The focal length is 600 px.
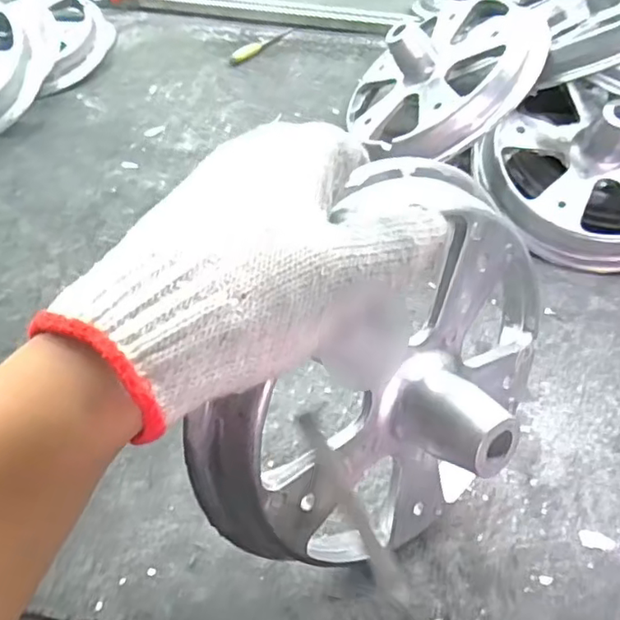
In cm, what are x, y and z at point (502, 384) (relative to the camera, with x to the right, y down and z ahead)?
(10.8, 4.2, 33.7)

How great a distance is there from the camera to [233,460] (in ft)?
0.83

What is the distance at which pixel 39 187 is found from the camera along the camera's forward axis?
23.02 inches

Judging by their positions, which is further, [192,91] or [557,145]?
[192,91]

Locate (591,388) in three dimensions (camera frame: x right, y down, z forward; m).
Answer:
(0.208, 0.058, 0.446)

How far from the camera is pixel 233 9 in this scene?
87.8cm

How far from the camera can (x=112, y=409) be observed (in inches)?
7.26

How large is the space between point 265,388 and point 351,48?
69.9 cm

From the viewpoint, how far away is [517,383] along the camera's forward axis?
13.67 inches

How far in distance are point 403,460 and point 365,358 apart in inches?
2.85

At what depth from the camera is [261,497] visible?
25.2cm

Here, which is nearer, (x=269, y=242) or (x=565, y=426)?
(x=269, y=242)

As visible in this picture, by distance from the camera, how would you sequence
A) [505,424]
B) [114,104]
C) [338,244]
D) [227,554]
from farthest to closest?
[114,104] → [227,554] → [505,424] → [338,244]

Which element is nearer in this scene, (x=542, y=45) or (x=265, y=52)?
(x=542, y=45)

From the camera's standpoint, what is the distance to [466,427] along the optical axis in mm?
257

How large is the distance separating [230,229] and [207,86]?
0.58m

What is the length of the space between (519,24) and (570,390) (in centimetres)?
33.3

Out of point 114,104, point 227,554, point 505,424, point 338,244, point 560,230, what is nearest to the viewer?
point 338,244

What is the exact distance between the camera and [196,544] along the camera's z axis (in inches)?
14.07

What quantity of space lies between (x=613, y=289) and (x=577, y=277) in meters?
0.03

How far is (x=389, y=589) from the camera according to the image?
0.25 metres

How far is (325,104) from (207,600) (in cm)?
56.3

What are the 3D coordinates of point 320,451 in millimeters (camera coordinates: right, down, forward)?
(5, 63, 271)
